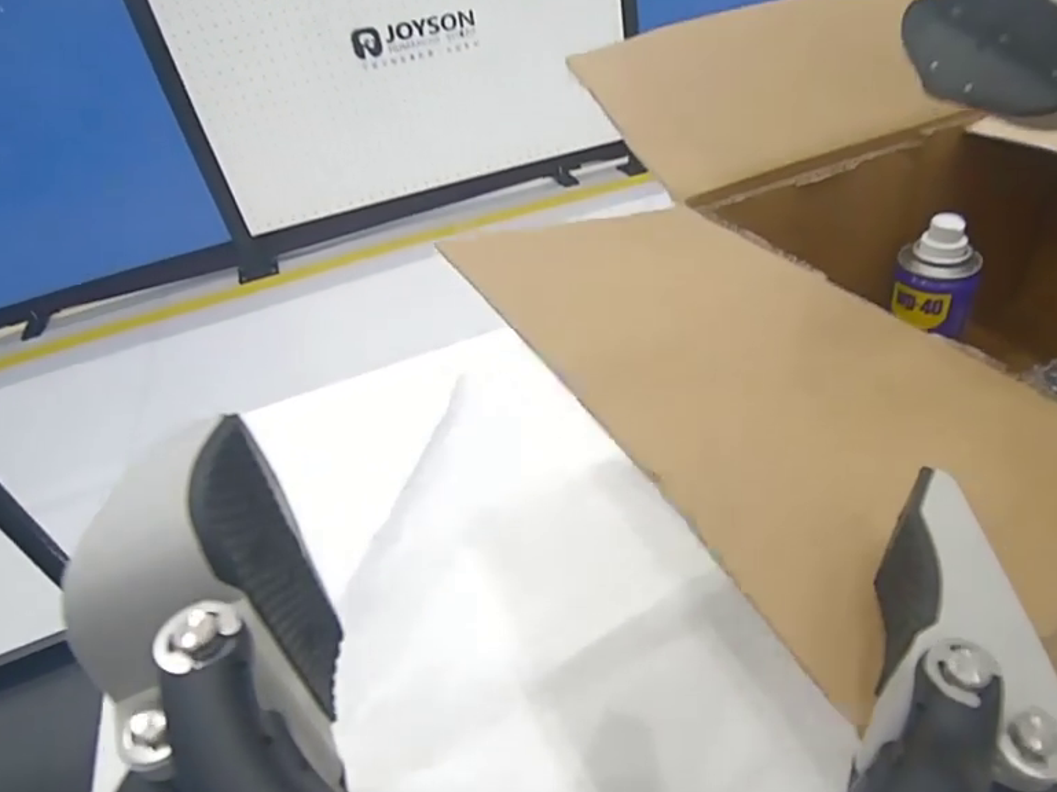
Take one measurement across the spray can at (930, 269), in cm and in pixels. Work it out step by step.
Actual size ~ 4.4 cm
Edge pixels: (897, 261), (979, 282)
Size in the image = sqrt((979 - 897)**2 + (282 - 261)**2) = 85 px
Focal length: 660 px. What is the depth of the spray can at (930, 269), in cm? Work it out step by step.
Distance = focal length * actual size / size in the image = 660 * 4.4 / 85 = 34.2 cm
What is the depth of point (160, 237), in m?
2.177
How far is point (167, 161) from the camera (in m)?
2.053
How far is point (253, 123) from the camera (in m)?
2.085
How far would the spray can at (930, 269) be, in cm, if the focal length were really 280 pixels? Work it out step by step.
Distance = focal length * actual size / size in the image = 280 * 4.4 / 85 = 14.5 cm
